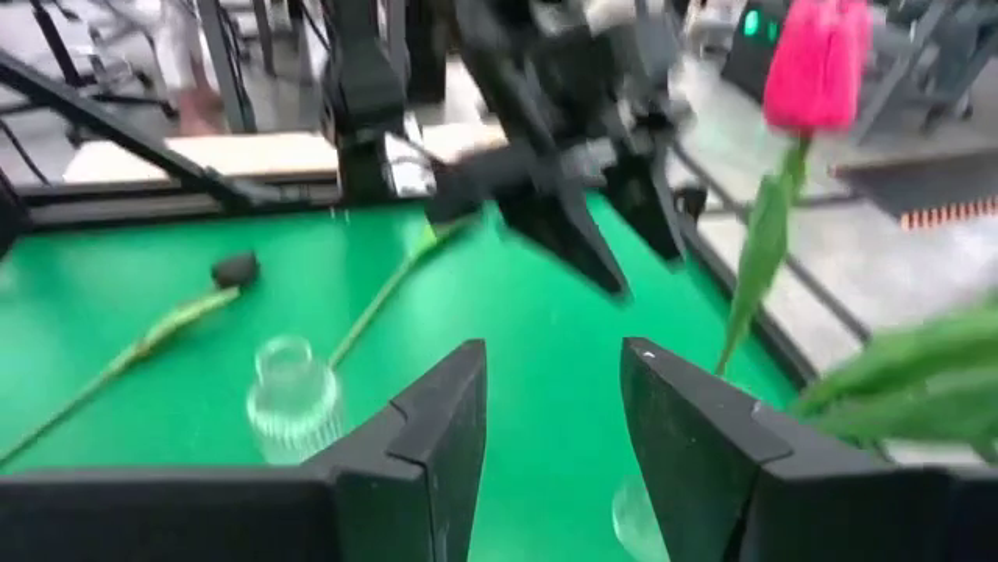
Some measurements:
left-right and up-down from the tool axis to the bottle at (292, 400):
Left by 136 mm / down by 123 mm.
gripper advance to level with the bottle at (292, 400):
167 mm.
